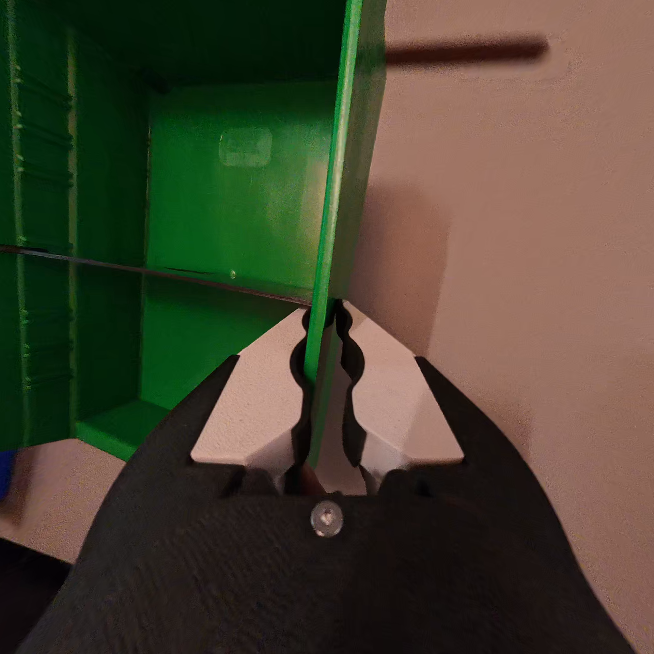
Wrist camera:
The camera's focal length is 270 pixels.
Quick one: how much further out is the spot at pixel (404, 115) than the spot at pixel (401, 429)?
0.181 meters
What's the distance from my viewpoint to the spot at pixel (268, 83)?
0.181 meters
Checking: how far is the spot at pixel (285, 635) from the spot at pixel (268, 83)?
0.250 meters
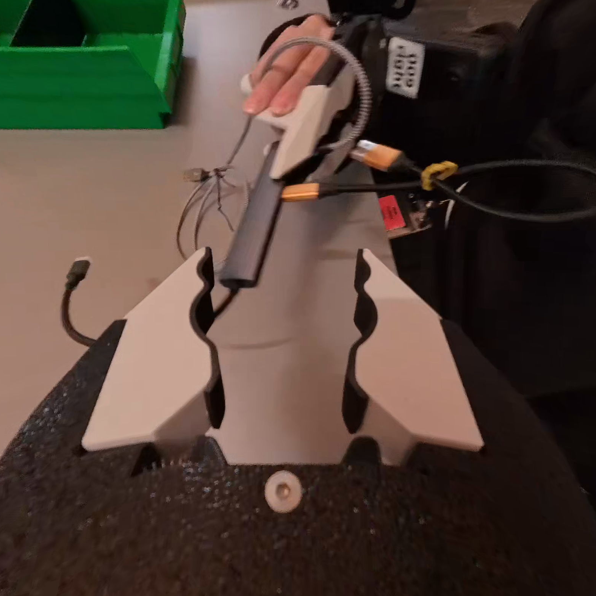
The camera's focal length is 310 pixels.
Quick one: how much further out is the spot at pixel (349, 10) than the spot at pixel (194, 99)?
0.548 meters
What's the distance from my viewpoint to the spot at pixel (566, 56)?
0.294 meters
Checking: how far is the spot at pixel (349, 10) from the spot at pixel (19, 122)?
1.054 meters
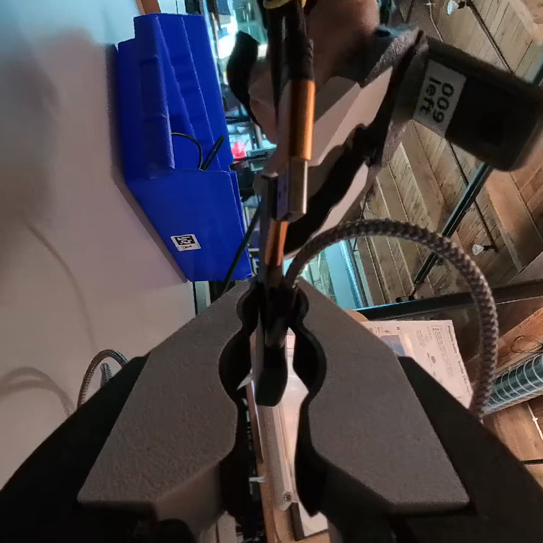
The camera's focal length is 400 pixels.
What's the distance from my viewpoint to the spot at pixel (117, 522)?
0.057 meters
Checking: how far is the spot at pixel (159, 285) from the spot at pixel (511, 155)?
0.357 meters
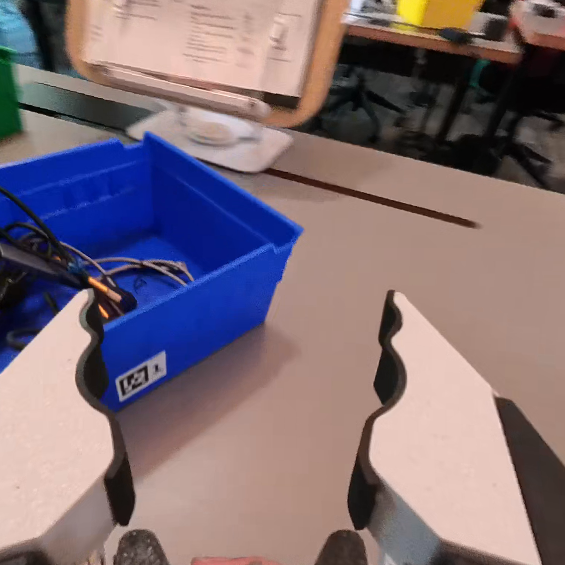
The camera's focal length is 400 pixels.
What's the distance from my viewpoint to the spot at pixel (348, 545)?
0.056 meters
Checking: how far is the spot at pixel (305, 516) from the spot at pixel (19, 340)?
0.258 meters
